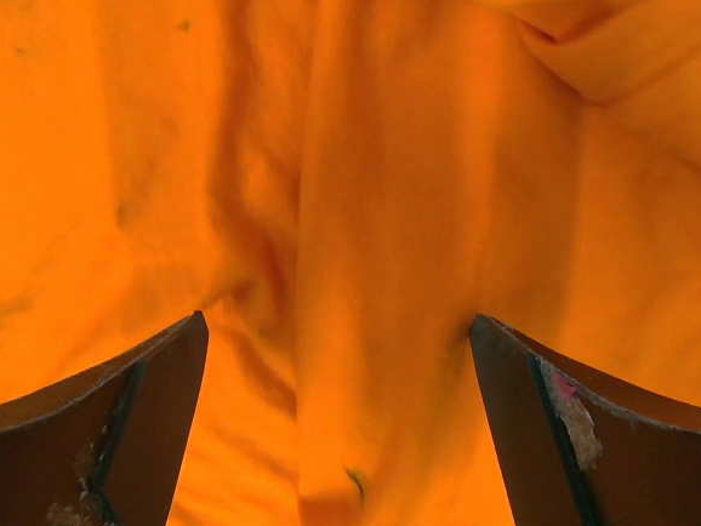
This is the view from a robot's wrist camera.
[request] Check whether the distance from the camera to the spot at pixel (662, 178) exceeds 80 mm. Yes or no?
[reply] yes
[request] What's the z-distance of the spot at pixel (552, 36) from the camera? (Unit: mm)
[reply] Its depth is about 128 mm.
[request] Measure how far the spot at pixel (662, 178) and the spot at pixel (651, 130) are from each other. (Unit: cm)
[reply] Around 1.7 cm, point to point.
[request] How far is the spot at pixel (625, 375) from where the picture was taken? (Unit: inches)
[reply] Roughly 6.1 in.
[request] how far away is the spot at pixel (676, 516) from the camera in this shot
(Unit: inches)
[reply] I'd estimate 2.4 in.
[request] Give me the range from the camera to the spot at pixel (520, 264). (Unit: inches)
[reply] The spot at pixel (520, 264) sits about 5.9 in away.
